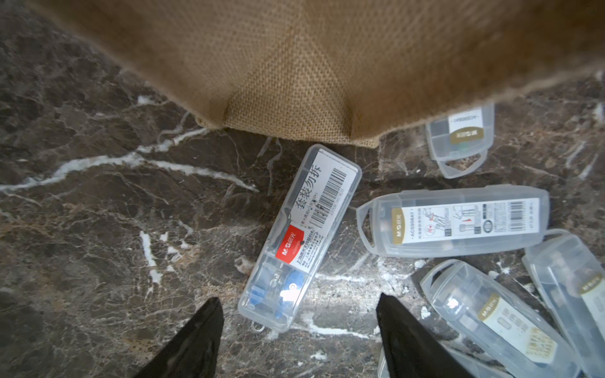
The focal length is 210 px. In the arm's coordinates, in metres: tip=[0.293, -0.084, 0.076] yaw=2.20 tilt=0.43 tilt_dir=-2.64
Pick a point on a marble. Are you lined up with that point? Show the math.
Marble: pixel (141, 201)
Going straight down, the gripper lands at: (296, 263)
Error right in the image ≈ -0.113 m
Error up in the image ≈ 0.040 m
Image right, in the arm's axes = (cos(yaw), sin(yaw)) = (cos(2.20), sin(2.20)) = (-0.589, 0.808)
Image up, in the arm's axes = (-sin(yaw), cos(yaw)) = (-0.808, -0.589)
Move = error right × image right + error up × image up = -0.113 × (-0.589, 0.808) + 0.040 × (-0.808, -0.589) = (0.034, -0.115) m
New position = tip + move = (0.293, -0.084) + (0.034, -0.115) = (0.327, -0.199) m
Length of the move = √(0.034² + (-0.115)²) = 0.120 m
Lined up (within 0.02 m)? 0.120 ≥ 0.02, so no
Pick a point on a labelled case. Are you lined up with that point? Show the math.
Labelled case: pixel (326, 180)
Going straight down, the gripper lands at: (296, 263)
Error right in the image ≈ 0.021 m
Error up in the image ≈ 0.054 m
Image right, in the arm's axes = (cos(yaw), sin(yaw)) = (cos(2.20), sin(2.20)) = (-0.589, 0.808)
Image up, in the arm's axes = (-sin(yaw), cos(yaw)) = (-0.808, -0.589)
Move = error right × image right + error up × image up = 0.021 × (-0.589, 0.808) + 0.054 × (-0.808, -0.589) = (-0.056, -0.015) m
New position = tip + move = (0.293, -0.084) + (-0.056, -0.015) = (0.237, -0.099) m
Length of the move = √((-0.056)² + (-0.015)²) = 0.058 m
Lined up (within 0.02 m)? 0.058 ≥ 0.02, so no
